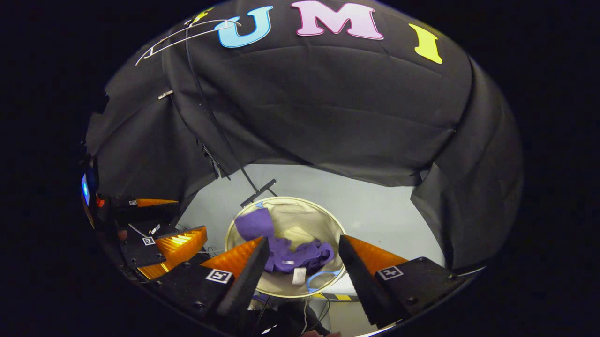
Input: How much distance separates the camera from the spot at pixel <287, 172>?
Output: Judging by eye, the spot at pixel <287, 172> is 114.1 cm from the camera.
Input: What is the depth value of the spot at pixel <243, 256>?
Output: The spot at pixel <243, 256> is at a depth of 10.1 cm.
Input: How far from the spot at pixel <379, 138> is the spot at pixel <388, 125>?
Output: The direct distance between the spot at pixel <388, 125> and the spot at pixel <379, 138> works out to 10.5 cm.
